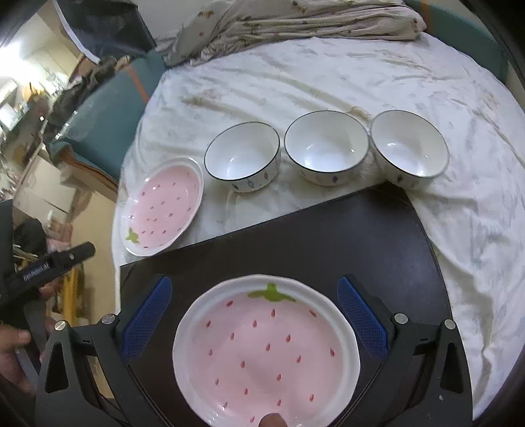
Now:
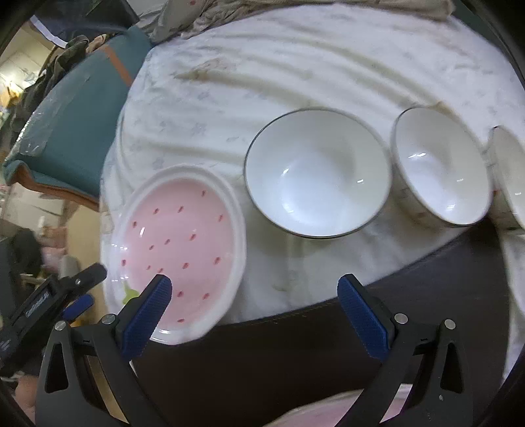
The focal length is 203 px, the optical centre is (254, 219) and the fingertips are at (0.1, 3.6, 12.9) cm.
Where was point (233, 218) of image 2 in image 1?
[200, 184]
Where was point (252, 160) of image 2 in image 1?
[210, 153]
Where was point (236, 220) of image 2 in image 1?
[201, 185]
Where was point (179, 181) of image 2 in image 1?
[175, 167]
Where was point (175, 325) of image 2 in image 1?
[156, 247]
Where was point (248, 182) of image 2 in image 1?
[206, 164]
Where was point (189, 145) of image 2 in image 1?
[184, 147]
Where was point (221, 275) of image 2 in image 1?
[188, 217]
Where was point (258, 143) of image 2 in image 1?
[214, 143]
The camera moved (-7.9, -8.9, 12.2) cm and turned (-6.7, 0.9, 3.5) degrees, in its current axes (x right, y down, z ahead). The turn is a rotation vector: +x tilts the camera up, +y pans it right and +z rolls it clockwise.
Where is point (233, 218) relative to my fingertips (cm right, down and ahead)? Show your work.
Match in image 1: (200, 184)
Lens distortion: small
Without the rotation = (200, 184) rotated by (6.7, -0.9, -3.5) degrees = (192, 162)
Parallax in y = 162 - 218 = -56 px
Pixels from centre = 162 - 219 = -57 px
Depth = (focal length * move down - pixels from centre * move ahead) / parallax = (203 * (-8.9) - (-57) * 12.2) / (-56) = (-1806.7 - (-695.4)) / (-56) = -1111.3 / (-56) = 19.8 cm
Right of the camera = (x - centre x) * depth / focal length = (233 - 254) * 19.8 / 203 = -2.0 cm
Down from the camera = (y - centre y) * depth / focal length = (218 - 219) * 19.8 / 203 = -0.1 cm
From the fingertips = (right, down, depth) - fingertips = (-2.0, -0.1, 19.8) - (0.1, 3.6, 12.9) = (-2.1, -3.7, 6.9) cm
Would the fingertips close on that exact spot? no
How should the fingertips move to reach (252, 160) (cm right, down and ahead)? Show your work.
Match in image 1: (210, 153)
Lens distortion: too large to triangulate
Estimated depth ~ 16.1 cm
Right of the camera = (x - centre x) * depth / focal length = (252 - 254) * 16.1 / 203 = -0.2 cm
Down from the camera = (y - centre y) * depth / focal length = (160 - 219) * 16.1 / 203 = -4.7 cm
From the fingertips = (right, down, depth) - fingertips = (-0.2, -4.7, 16.1) - (0.1, 3.6, 12.9) = (-0.3, -8.3, 3.2) cm
Would the fingertips close on that exact spot? no
